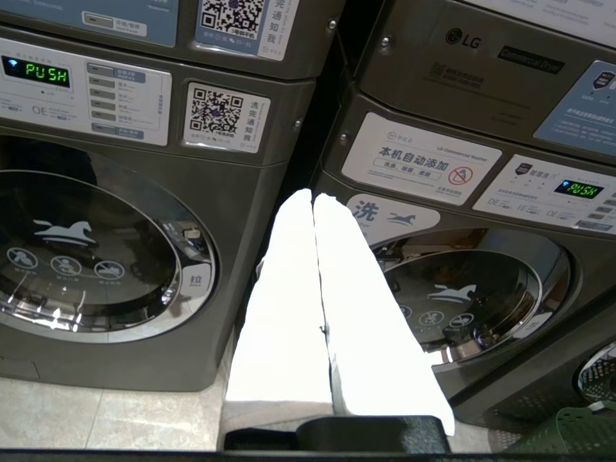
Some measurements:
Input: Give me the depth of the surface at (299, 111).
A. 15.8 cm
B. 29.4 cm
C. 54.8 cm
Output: C
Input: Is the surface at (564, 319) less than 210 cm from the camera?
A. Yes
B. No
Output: A
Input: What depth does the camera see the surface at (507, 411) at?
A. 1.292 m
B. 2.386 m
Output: A
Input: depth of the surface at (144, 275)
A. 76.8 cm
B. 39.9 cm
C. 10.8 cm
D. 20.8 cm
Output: A
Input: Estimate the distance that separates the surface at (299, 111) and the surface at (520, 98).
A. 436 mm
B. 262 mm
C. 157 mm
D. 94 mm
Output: B
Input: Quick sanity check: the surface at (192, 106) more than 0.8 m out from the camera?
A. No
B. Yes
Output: A
